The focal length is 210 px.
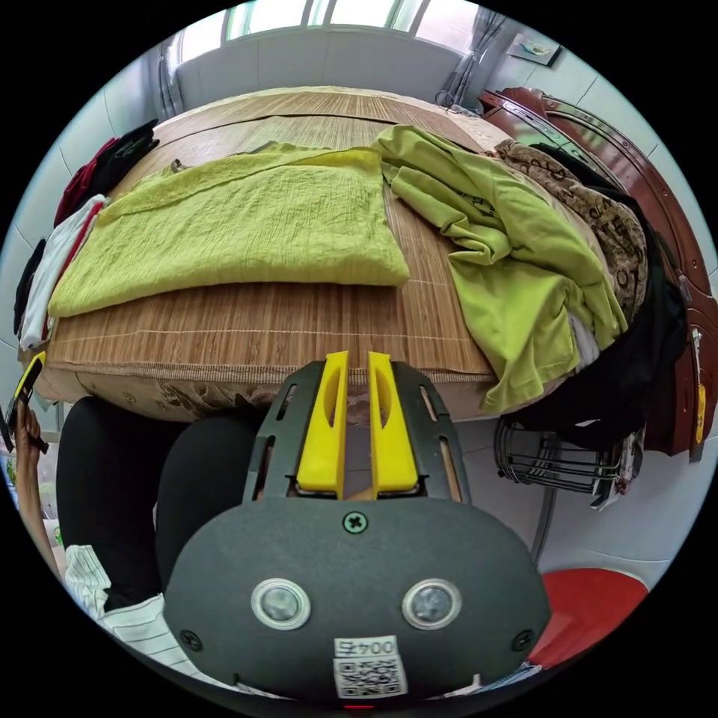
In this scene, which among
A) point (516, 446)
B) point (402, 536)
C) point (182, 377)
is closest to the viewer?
point (402, 536)

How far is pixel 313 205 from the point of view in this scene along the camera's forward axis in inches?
9.63

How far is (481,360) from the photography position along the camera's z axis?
24.9 centimetres

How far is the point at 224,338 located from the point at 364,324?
6.38 inches

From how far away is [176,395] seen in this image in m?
0.211

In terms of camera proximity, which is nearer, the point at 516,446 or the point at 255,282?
the point at 255,282

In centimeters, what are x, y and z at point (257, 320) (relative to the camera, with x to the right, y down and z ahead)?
(-11.6, -5.1, 21.6)

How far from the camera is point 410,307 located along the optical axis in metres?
0.253

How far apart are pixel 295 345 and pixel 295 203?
21.4 cm

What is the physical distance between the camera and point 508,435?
89.4 centimetres

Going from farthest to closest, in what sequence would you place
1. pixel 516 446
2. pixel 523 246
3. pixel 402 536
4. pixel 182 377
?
pixel 516 446, pixel 523 246, pixel 182 377, pixel 402 536

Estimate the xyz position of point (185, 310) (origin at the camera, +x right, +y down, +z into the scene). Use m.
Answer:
(-0.222, -0.070, 0.203)

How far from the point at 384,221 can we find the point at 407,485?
32.1 cm

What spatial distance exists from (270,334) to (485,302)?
27.6 cm

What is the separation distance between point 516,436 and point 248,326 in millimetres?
1242

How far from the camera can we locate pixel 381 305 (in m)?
0.247

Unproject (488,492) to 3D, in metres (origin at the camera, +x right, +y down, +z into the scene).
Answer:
(0.674, 0.669, 0.865)

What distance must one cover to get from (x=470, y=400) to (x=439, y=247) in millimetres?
242

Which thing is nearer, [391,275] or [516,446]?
[391,275]

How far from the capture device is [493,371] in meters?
0.246

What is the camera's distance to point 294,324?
222 millimetres

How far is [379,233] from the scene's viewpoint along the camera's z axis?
0.811 ft

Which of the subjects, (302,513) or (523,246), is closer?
(302,513)
